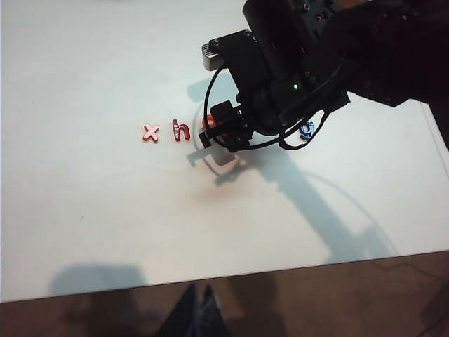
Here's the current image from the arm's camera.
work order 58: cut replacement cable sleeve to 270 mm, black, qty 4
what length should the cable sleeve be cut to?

270 mm

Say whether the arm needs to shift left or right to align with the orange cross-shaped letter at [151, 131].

Left.

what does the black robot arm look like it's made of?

black plastic, by the look of it

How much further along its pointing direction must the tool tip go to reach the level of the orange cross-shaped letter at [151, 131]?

~33.6 centimetres.

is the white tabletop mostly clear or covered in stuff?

it's mostly clear, with only a few small things on it.

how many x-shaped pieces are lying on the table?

there's just one x-shaped piece.

